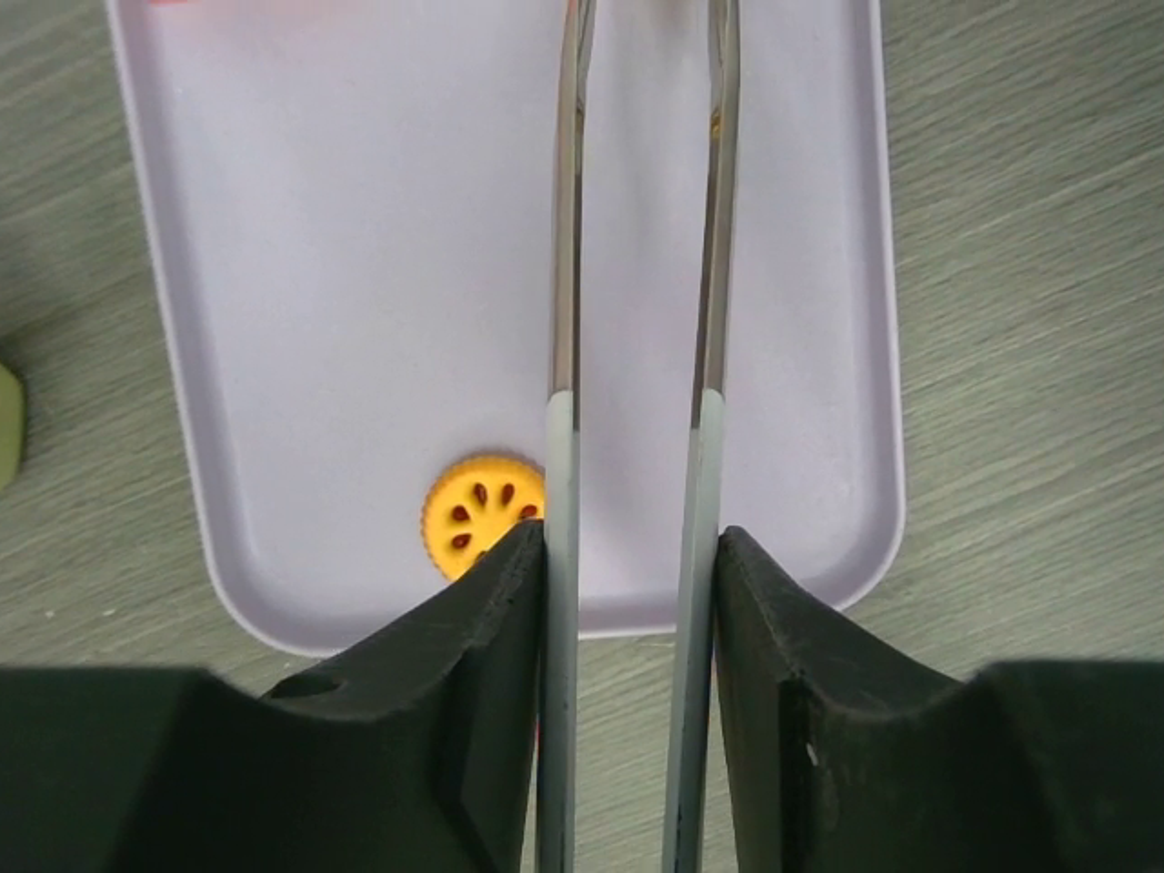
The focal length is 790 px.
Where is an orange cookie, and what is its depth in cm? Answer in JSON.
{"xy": [490, 490], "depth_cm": 24.6}
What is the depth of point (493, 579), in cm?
11.1
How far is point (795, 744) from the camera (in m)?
0.068
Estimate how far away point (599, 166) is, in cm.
23.9
